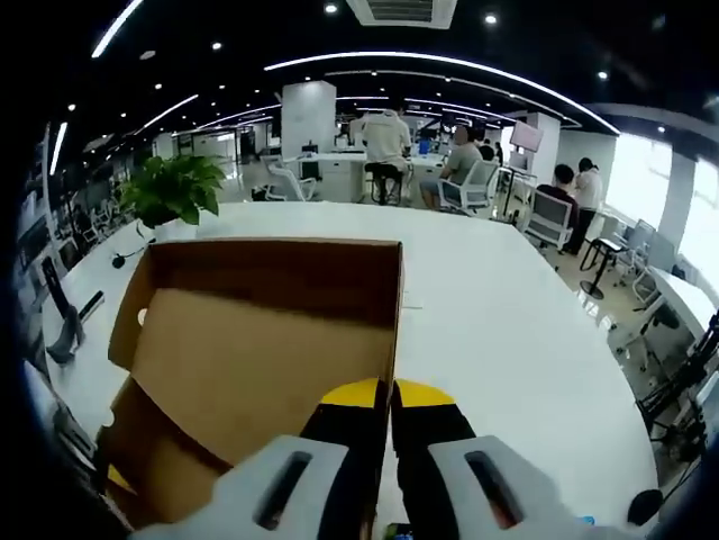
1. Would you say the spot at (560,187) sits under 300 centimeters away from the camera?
yes
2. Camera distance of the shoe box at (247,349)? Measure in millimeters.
147 millimeters.
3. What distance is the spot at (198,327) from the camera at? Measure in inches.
The depth is 6.1 inches.
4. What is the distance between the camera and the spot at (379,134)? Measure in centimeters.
Looks like 213.8 centimeters.
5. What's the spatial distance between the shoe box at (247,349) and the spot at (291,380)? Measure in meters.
0.042 meters
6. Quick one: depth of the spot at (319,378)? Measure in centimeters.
Roughly 13.7 centimeters from the viewpoint.
